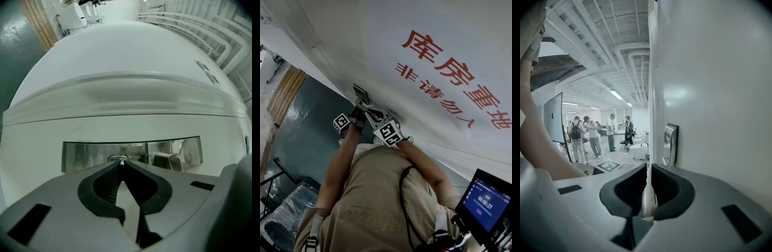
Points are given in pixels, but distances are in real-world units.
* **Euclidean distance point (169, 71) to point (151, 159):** 23.4 cm.
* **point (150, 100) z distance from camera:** 16.2 cm.
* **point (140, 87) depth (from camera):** 15.9 cm.
